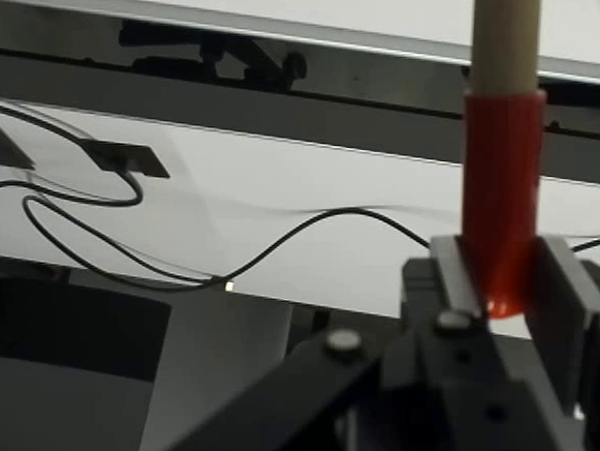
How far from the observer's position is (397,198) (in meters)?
0.73

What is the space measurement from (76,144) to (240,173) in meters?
0.16

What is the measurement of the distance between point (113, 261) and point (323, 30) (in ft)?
2.47

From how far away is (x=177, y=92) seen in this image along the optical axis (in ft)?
2.14

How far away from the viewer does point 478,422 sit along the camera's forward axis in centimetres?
9.5

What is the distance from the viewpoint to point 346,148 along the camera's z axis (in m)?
0.64

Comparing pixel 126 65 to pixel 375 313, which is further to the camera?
pixel 375 313

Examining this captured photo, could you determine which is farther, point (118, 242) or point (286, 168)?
point (118, 242)

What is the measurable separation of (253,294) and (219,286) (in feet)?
0.29

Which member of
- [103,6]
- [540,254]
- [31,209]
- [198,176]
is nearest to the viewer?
[540,254]

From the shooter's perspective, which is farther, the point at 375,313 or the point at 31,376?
the point at 375,313

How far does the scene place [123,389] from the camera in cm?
71.5

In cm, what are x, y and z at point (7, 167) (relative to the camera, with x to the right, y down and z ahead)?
(-31.6, -6.4, 84.9)

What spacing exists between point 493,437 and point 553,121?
514 mm

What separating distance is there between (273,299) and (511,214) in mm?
1201

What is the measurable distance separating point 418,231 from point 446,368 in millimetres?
702

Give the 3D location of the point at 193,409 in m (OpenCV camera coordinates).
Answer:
(-0.179, 0.313, 1.324)

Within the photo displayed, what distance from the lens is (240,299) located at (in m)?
1.35

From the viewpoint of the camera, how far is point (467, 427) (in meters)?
0.10

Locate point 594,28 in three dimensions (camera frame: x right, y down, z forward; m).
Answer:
(0.177, -0.118, 0.439)

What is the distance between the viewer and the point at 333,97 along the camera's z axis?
636mm

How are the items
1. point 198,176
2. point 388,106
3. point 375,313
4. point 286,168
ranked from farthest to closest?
point 375,313 → point 198,176 → point 286,168 → point 388,106

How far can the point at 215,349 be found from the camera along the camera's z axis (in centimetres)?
134.0
